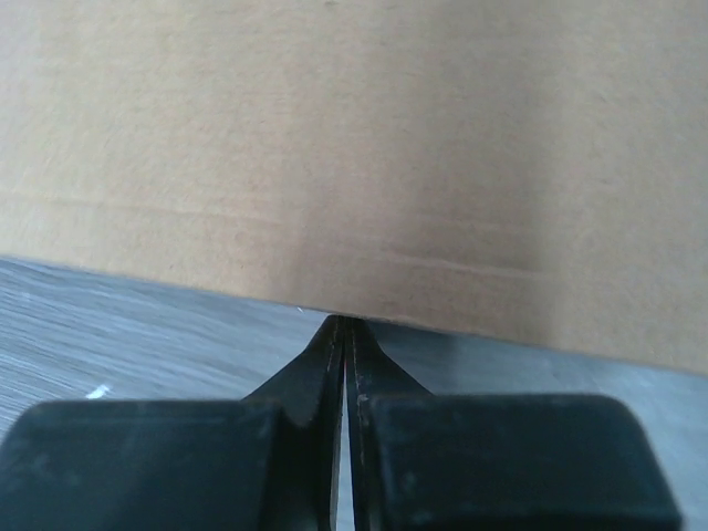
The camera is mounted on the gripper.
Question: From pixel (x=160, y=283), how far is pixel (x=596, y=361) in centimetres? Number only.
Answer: 15.8

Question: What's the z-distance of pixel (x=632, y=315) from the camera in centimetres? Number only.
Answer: 11.9

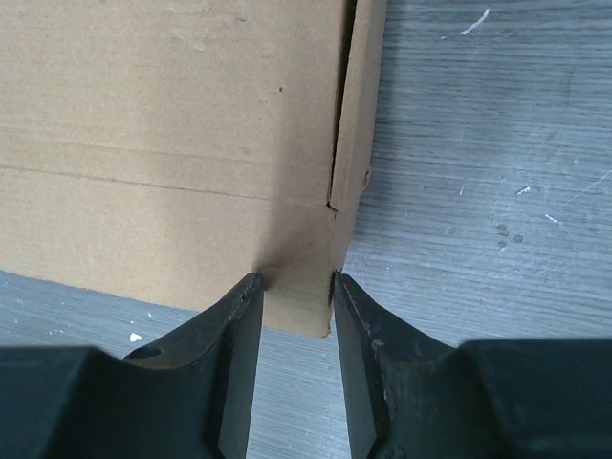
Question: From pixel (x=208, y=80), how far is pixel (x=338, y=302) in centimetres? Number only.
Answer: 9.0

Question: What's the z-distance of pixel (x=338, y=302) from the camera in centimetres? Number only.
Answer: 12.1

